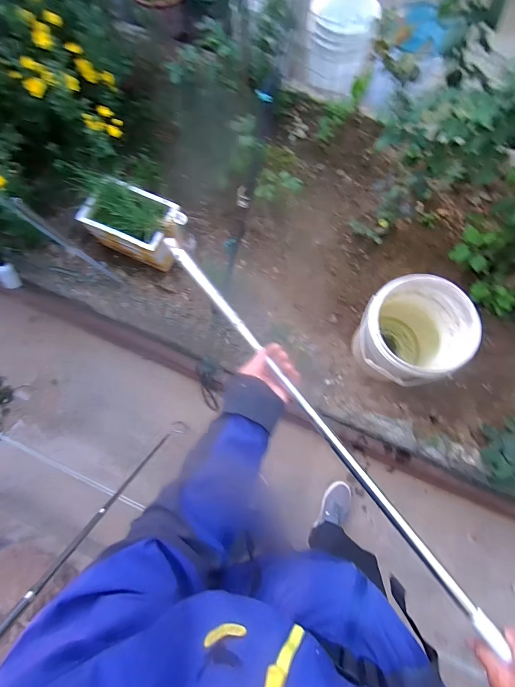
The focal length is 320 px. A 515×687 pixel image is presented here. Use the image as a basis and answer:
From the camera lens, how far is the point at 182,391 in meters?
1.285

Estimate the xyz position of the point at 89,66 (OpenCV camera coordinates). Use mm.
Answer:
(-599, -986, 1146)

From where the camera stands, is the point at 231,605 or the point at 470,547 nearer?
the point at 231,605

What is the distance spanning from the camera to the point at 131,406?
134.8cm

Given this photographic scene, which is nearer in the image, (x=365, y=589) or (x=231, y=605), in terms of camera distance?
(x=231, y=605)

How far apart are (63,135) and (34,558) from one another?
1.515m

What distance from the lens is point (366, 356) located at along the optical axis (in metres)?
1.105

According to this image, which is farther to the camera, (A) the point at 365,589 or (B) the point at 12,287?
(B) the point at 12,287

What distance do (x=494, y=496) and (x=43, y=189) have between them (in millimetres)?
2129

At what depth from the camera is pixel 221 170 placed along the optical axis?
139.8cm

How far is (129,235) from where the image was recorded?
1.177 metres

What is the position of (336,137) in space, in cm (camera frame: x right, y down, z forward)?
(38.6, -100.3, 156.6)

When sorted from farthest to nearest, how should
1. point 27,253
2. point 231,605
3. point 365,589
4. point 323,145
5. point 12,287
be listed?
point 323,145, point 12,287, point 27,253, point 365,589, point 231,605

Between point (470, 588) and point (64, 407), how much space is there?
178.8 centimetres

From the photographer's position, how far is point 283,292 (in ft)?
4.447

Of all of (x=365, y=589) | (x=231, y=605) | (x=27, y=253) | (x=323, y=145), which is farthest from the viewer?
(x=323, y=145)

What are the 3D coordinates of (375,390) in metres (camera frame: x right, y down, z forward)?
(0.465, 0.183, 1.264)

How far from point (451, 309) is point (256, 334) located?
26.59 inches

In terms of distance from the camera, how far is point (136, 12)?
1349 millimetres

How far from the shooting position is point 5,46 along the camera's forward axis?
924 mm

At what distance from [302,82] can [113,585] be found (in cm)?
199.1

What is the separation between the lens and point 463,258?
1.237m

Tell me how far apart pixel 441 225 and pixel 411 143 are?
0.494 meters
